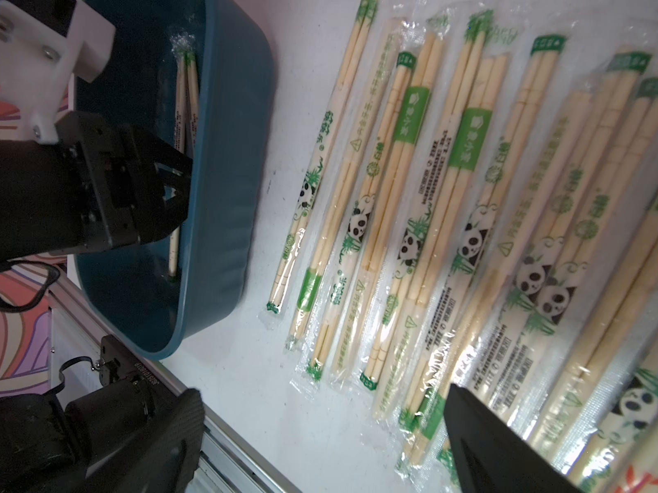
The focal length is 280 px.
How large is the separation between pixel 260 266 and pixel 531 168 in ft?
0.609

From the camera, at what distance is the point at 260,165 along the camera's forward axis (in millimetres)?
204

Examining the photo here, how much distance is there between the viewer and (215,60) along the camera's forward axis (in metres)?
0.146

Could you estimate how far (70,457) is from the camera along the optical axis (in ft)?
0.839

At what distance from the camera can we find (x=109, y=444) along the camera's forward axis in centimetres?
28.5

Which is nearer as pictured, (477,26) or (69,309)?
(477,26)

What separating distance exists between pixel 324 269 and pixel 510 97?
0.137 metres

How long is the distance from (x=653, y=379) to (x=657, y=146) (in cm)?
8.9

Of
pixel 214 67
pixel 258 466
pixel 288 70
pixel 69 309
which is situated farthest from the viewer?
pixel 69 309

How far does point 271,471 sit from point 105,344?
0.276 m

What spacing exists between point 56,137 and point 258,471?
0.898 feet

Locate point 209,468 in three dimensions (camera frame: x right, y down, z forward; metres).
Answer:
(-0.121, 0.211, 0.281)

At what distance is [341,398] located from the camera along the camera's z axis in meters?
0.197

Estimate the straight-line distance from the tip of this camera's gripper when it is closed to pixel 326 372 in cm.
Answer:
11.1

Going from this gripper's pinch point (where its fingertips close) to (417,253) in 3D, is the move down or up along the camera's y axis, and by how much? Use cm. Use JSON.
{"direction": "up", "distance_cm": 4.7}

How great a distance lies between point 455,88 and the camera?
14.5 centimetres

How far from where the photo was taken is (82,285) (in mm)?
244

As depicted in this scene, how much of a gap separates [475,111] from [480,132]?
0.010 m

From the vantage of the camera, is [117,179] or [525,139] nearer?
[525,139]

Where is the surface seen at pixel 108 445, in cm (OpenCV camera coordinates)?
(-22.5, 19.0, 28.4)

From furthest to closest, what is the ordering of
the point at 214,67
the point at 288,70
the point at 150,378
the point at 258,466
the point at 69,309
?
the point at 69,309, the point at 150,378, the point at 258,466, the point at 288,70, the point at 214,67

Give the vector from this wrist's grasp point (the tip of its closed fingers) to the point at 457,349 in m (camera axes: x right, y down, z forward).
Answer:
(0.069, 0.002, 0.056)

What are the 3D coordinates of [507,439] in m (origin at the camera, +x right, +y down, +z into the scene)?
(0.047, 0.047, 0.072)

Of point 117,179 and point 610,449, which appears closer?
point 610,449

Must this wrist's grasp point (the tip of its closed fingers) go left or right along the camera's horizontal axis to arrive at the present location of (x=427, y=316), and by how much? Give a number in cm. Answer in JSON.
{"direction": "right", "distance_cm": 5.6}

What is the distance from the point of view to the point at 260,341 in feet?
0.762

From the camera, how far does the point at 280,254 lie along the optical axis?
0.214 m
